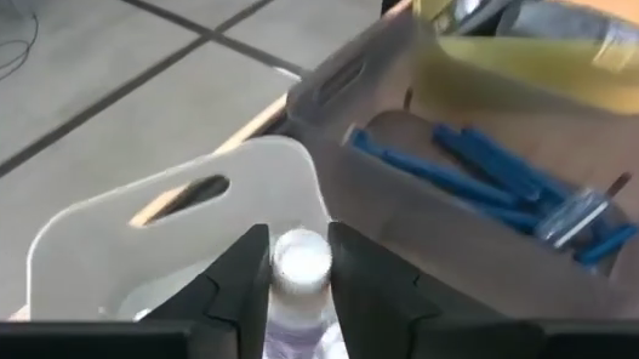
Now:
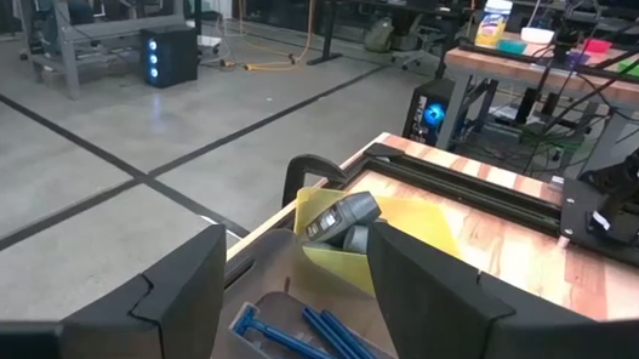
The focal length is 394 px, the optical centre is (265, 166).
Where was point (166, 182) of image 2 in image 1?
[236, 37]
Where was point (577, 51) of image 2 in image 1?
out of view
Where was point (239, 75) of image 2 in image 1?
out of view
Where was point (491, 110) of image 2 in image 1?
out of view
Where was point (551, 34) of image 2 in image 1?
out of view
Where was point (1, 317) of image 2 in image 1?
[103, 177]
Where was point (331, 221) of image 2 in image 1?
[473, 4]
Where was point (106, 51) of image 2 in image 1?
out of view
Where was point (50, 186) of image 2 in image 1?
[121, 53]
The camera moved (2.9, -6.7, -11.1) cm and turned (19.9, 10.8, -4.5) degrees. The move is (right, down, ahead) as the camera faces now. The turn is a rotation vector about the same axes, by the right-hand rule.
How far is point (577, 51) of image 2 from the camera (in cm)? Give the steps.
Same point in image 1: out of view, so can't triangulate
Depth ~ 155.9 cm
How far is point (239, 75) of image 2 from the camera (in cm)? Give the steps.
Same point in image 1: out of view, so can't triangulate
Depth ~ 404.7 cm
